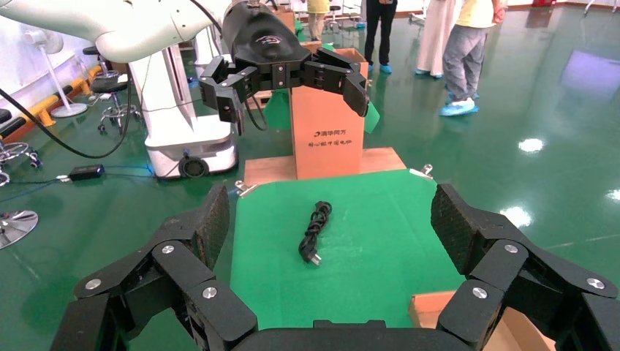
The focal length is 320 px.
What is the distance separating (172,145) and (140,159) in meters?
0.634

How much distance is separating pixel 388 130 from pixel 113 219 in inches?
82.79

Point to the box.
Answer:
(439, 307)

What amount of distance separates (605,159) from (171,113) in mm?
2940

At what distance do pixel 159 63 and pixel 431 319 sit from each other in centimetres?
186.1

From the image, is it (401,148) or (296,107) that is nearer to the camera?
(296,107)

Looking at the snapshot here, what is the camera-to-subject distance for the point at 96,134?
277.5 centimetres

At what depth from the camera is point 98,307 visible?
7.7cm

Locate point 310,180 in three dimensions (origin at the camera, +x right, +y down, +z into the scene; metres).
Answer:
(-0.005, 0.004, 1.002)

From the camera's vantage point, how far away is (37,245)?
1.699 meters

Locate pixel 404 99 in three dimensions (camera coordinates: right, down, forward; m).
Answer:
(0.949, -0.820, 3.264)

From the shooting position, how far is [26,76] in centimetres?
284.4

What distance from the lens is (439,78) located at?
372.6cm

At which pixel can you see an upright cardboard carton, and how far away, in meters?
(327, 124), 1.677 meters

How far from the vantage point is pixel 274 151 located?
95.12 inches

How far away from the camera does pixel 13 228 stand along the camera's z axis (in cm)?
179.4

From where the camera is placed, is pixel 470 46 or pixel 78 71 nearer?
pixel 470 46

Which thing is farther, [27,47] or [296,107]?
[27,47]

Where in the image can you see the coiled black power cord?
(314, 232)

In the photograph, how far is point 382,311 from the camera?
0.614 meters
